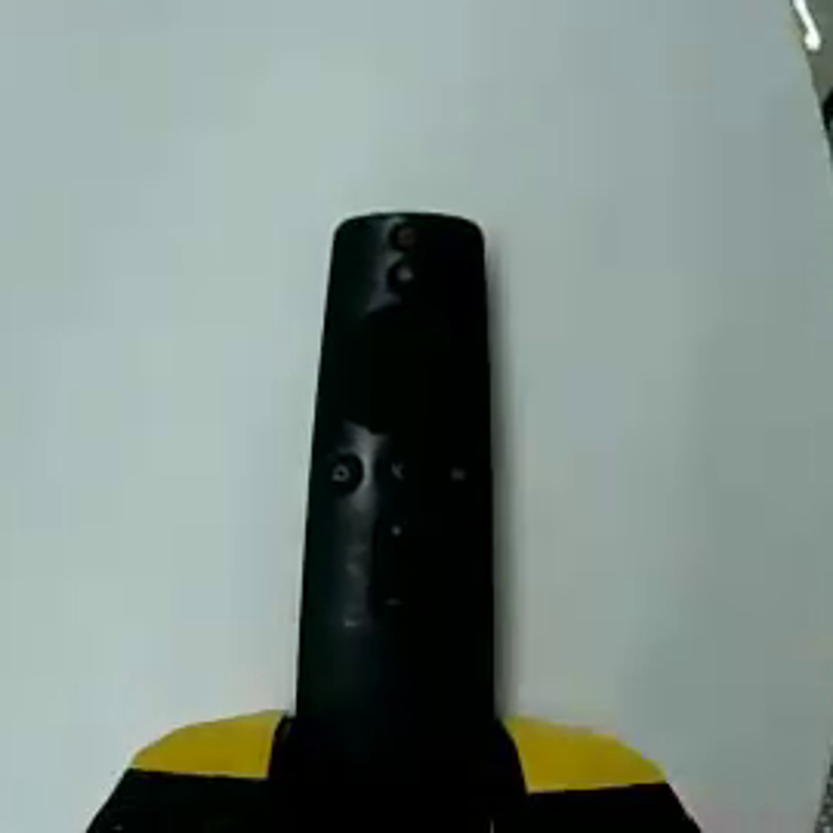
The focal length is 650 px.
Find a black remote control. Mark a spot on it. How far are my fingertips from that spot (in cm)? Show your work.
Where the fingertips would meet: at (391, 643), depth: about 12.4 cm
Black remote control: at (393, 732), depth: about 10.0 cm
Ahead = object depth - fingertip depth = 10.0 - 12.4 = -2.4 cm
Right of the fingertips: about 0.1 cm
Down from the fingertips: about 0.7 cm
Distance = sqrt(ahead^2 + right^2 + down^2) = sqrt((-2.4)^2 + 0.1^2 + 0.7^2) = 2.5 cm
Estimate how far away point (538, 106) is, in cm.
19.1
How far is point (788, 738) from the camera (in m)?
0.116
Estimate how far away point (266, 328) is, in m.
0.161
